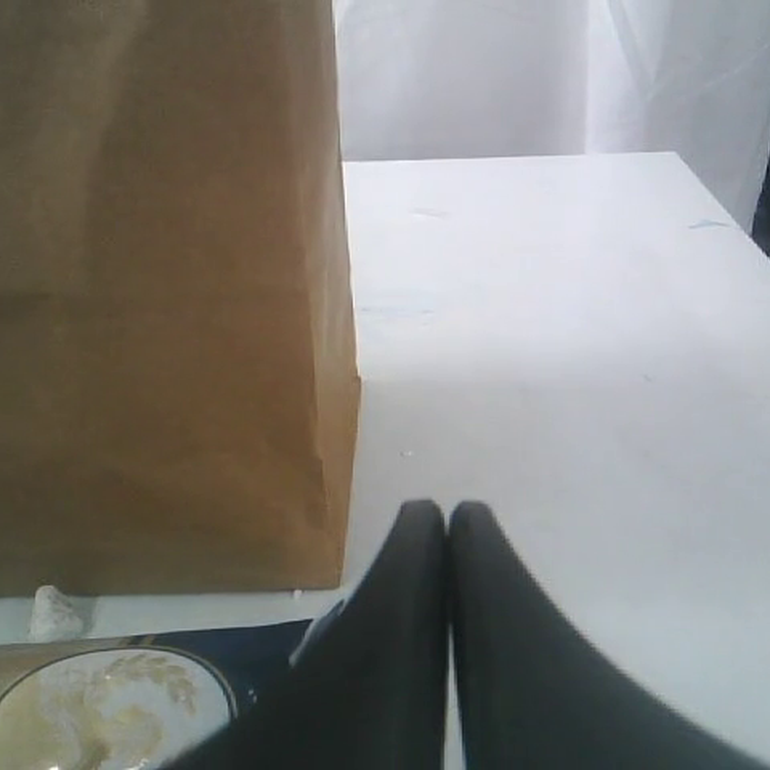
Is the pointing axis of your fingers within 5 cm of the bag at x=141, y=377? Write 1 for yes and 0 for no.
0
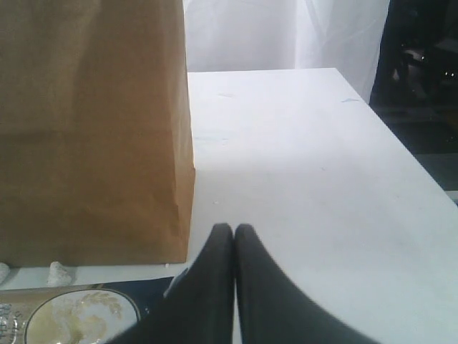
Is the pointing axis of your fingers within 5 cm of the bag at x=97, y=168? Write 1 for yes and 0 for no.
0
